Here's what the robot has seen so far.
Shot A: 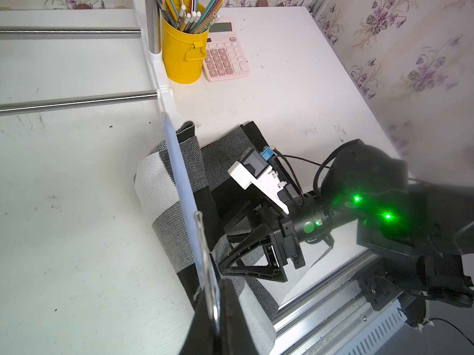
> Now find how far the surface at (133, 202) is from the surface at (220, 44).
about 408 millimeters
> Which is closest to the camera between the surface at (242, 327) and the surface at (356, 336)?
the surface at (242, 327)
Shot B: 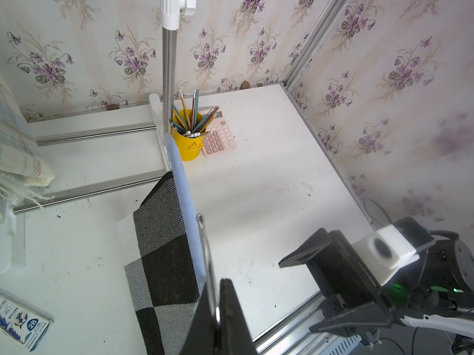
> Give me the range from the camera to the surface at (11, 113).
about 311 millimeters
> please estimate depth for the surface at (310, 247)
about 283 millimeters
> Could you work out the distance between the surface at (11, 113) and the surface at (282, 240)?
about 665 millimeters
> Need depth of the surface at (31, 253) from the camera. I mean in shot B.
about 396 millimeters
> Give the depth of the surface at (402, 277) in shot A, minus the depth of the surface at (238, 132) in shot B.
-292 millimeters
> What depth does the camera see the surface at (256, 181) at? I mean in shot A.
about 255 millimeters
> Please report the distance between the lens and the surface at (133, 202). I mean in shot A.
about 332 millimeters
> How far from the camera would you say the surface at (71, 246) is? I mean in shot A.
about 285 millimeters
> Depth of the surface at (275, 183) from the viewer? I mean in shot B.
about 685 millimeters
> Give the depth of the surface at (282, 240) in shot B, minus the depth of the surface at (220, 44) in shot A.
118 millimeters
